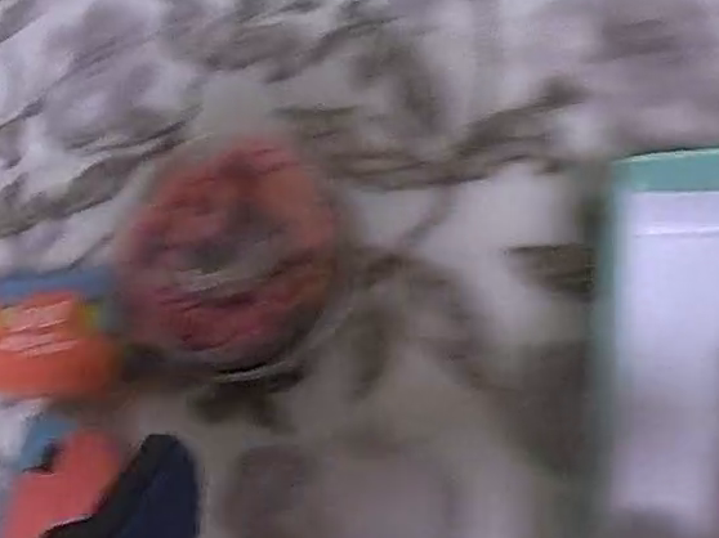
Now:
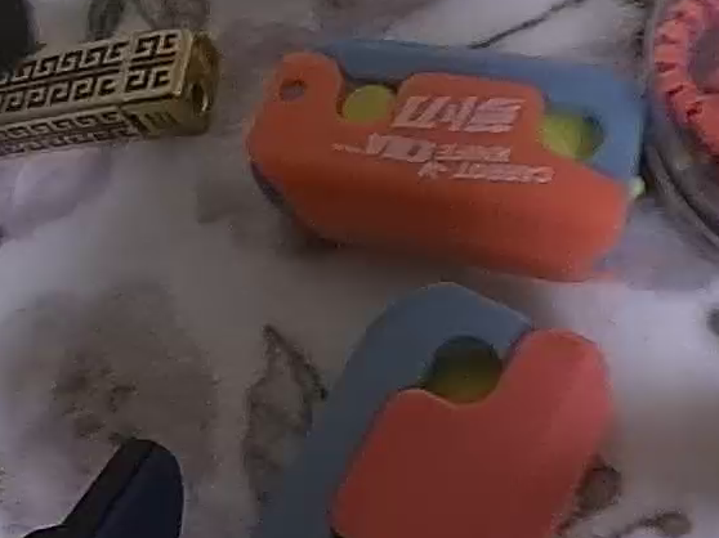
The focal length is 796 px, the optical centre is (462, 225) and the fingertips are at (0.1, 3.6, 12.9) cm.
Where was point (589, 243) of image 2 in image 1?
[98, 378]
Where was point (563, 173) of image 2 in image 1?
[87, 339]
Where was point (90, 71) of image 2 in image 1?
out of view
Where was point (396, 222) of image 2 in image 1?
[23, 383]
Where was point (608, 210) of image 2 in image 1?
[103, 357]
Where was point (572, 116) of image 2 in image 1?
[98, 302]
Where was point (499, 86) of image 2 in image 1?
[61, 295]
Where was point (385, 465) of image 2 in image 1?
[20, 519]
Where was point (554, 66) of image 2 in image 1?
[91, 273]
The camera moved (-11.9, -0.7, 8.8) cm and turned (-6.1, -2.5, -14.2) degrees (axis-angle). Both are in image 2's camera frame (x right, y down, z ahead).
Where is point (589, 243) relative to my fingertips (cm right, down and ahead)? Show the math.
In image 1: (98, 378)
Lens distortion: too large to triangulate
Depth ~ 12.8 cm
Right of the camera = (x - centre x) * depth / focal length = (589 - 462) * 12.8 / 796 = 2.0 cm
Down from the camera = (y - centre y) * depth / focal length = (243 - 225) * 12.8 / 796 = 0.3 cm
Offset = (right, down, depth) - fingertips = (2.0, 0.3, 12.8) - (0.1, 3.6, 12.9) = (1.9, -3.3, -0.1) cm
Would closing now pinch that exact spot? no
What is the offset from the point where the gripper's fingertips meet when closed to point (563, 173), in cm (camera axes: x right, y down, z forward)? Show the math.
In image 1: (87, 339)
Lens distortion: too large to triangulate
Depth ~ 13.0 cm
Right of the camera = (x - centre x) * depth / focal length = (563 - 462) * 13.0 / 796 = 1.6 cm
Down from the camera = (y - centre y) * depth / focal length = (173 - 225) * 13.0 / 796 = -0.8 cm
Offset = (right, down, depth) - fingertips = (1.6, -0.8, 13.0) - (0.1, 3.6, 12.9) = (1.5, -4.4, 0.1) cm
Would closing now pinch that exact spot? no
